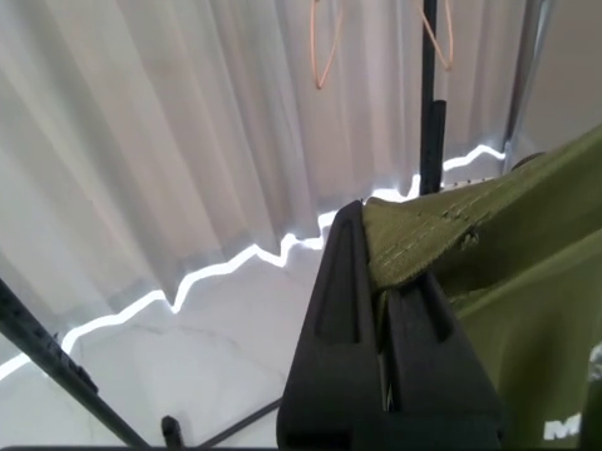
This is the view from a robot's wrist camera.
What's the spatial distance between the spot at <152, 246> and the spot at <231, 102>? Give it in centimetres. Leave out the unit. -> 50.3
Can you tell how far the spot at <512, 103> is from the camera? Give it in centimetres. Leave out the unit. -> 162.9
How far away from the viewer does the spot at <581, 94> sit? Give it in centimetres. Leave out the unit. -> 132.5
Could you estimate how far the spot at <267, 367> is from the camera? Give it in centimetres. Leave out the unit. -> 119.4
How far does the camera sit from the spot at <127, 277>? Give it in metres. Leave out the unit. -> 1.340
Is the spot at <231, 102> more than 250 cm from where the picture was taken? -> no
